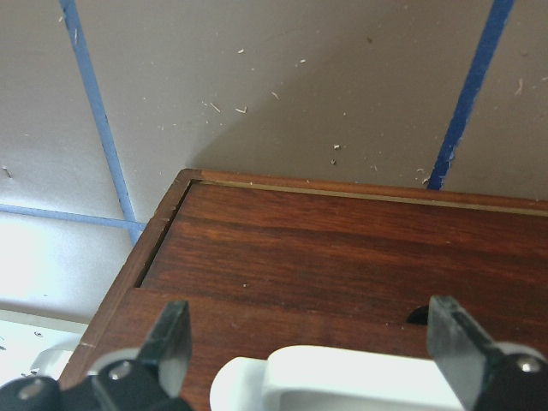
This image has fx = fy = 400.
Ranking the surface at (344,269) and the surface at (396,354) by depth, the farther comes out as the surface at (344,269).
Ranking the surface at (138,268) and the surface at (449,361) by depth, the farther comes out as the surface at (138,268).
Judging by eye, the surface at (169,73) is 10 inches from the camera.
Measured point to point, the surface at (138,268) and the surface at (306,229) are 4 inches apart.
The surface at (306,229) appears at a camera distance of 10 inches.
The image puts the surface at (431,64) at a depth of 9 inches.
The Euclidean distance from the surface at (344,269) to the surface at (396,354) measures 2 inches.
